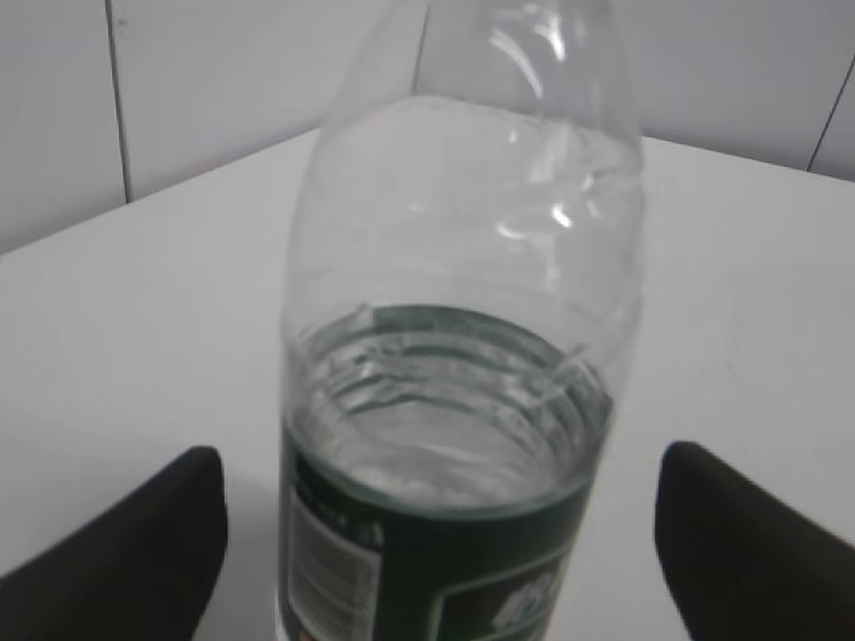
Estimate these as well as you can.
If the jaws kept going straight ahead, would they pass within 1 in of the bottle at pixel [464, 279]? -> no
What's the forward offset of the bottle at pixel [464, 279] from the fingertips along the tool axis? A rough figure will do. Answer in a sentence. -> Along the gripper's pointing direction, the bottle at pixel [464, 279] lies ahead of the fingertips by 9 in.
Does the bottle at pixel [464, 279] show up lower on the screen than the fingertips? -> No.
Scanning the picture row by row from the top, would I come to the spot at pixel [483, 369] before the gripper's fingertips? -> Yes.
